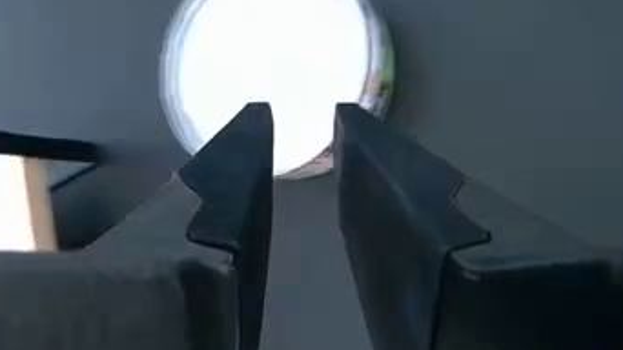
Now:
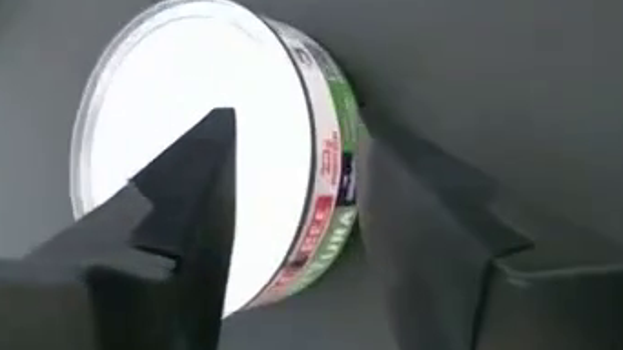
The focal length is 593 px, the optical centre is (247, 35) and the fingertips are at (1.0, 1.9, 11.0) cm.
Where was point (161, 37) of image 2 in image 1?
out of view
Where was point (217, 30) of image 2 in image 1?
out of view
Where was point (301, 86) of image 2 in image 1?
[366, 39]
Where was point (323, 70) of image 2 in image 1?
[381, 32]
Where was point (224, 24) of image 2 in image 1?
out of view
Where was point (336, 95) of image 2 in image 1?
[385, 54]
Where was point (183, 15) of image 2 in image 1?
out of view
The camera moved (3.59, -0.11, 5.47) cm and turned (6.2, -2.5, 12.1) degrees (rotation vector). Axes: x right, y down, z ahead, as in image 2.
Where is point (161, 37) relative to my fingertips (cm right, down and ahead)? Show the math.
Same point in image 1: out of view, so can't triangulate
Depth ≈ 16.7 cm
Right of the camera = (x - centre x) × depth / focal length = (161 - 247) × 16.7 / 593 = -2.4 cm
Down from the camera = (y - centre y) × depth / focal length = (37 - 35) × 16.7 / 593 = 0.1 cm
From the fingertips = (right, down, depth) - fingertips = (-2.4, 0.1, 16.7) - (1.0, 1.9, 11.0) = (-3.4, -1.8, 5.7) cm
Between the fingers? no
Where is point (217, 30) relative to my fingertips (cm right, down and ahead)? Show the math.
Same point in image 1: out of view, so can't triangulate
Depth ≈ 15.4 cm
Right of the camera = (x - centre x) × depth / focal length = (217 - 247) × 15.4 / 593 = -0.8 cm
Down from the camera = (y - centre y) × depth / focal length = (30 - 35) × 15.4 / 593 = -0.1 cm
From the fingertips = (right, down, depth) - fingertips = (-0.8, -0.1, 15.4) - (1.0, 1.9, 11.0) = (-1.8, -2.0, 4.4) cm
Between the fingers? no
